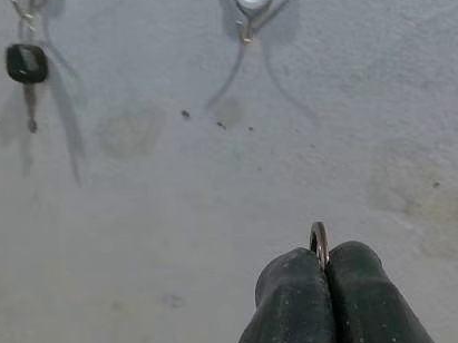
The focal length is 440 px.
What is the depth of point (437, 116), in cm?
33.1
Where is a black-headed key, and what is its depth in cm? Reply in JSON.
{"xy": [28, 68], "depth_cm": 42.8}
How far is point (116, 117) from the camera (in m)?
0.433
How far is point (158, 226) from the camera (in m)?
0.450
